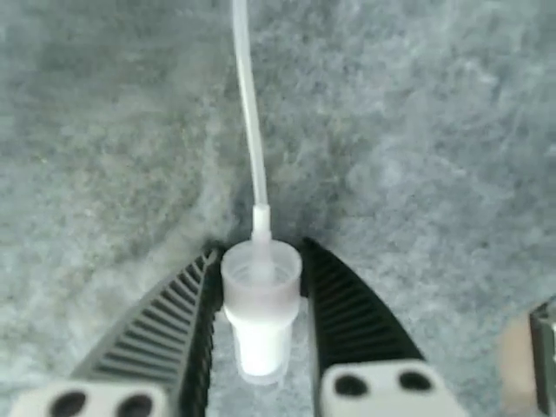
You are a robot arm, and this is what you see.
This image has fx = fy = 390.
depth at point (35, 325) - 14.2cm
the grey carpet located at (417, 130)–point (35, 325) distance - 14.9cm
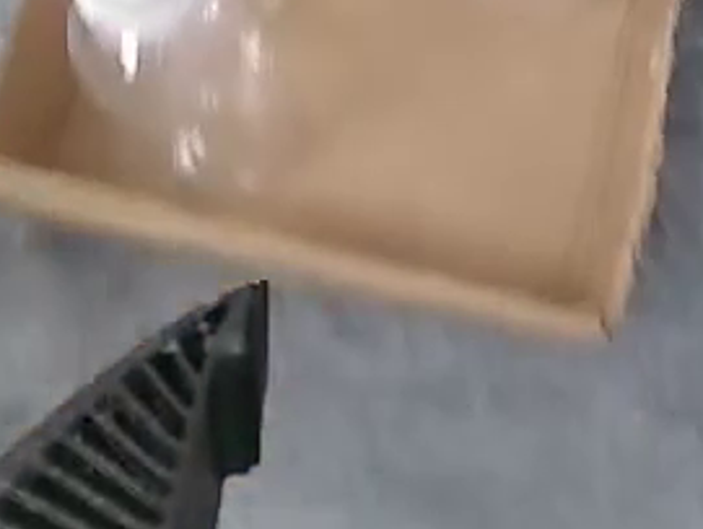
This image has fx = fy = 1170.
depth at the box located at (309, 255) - 27.5cm
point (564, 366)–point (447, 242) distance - 4.6cm
